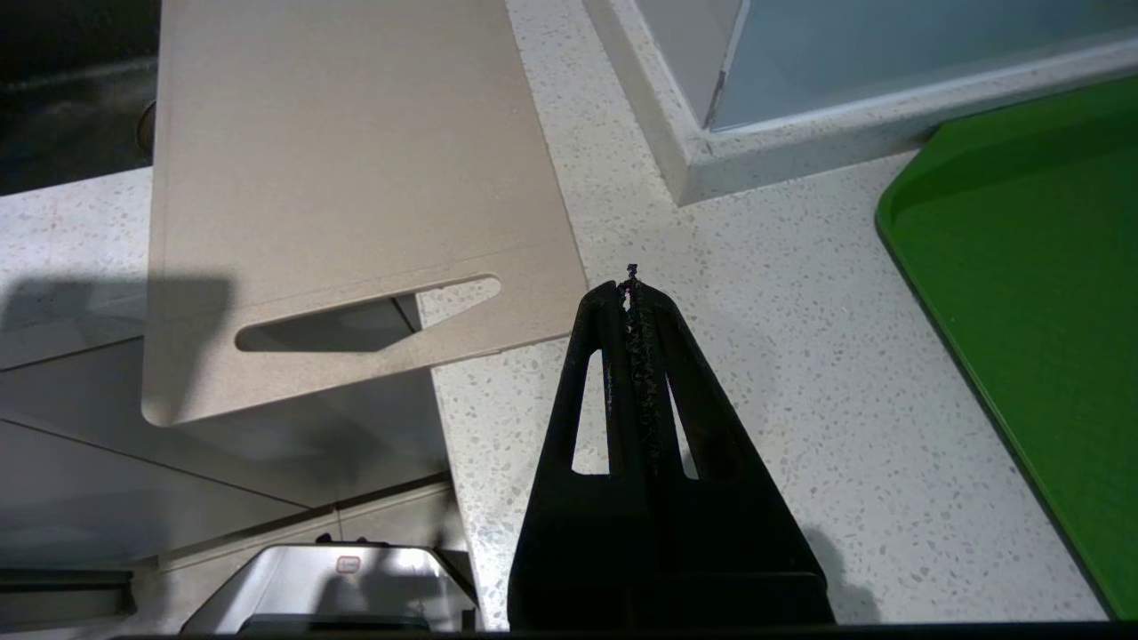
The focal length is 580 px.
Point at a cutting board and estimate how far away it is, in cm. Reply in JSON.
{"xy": [356, 160], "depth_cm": 34.0}
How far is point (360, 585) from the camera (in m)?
0.795
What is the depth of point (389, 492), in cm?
108.9
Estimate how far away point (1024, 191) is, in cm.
35.9
